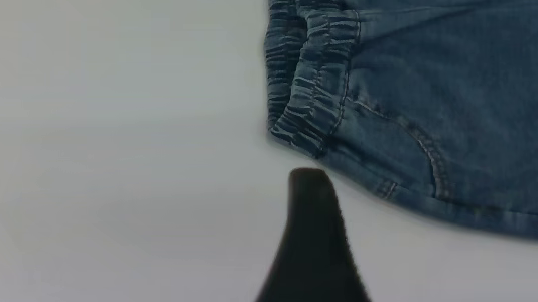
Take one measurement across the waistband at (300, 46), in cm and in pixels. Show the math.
True span: about 7.5 cm
Edge pixels: (265, 46), (352, 48)
Span in pixels = sqrt((352 - 265)^2 + (48 - 46)^2) = 87 px
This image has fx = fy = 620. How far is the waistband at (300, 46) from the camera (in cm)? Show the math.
Depth = focal length * true span / span in pixels = 620 * 7.5 / 87 = 53.4 cm
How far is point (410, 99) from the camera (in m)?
0.502
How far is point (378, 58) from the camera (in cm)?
51.9
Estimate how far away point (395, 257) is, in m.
0.436
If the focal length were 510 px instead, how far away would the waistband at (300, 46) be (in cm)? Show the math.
Depth = focal length * true span / span in pixels = 510 * 7.5 / 87 = 44.0 cm
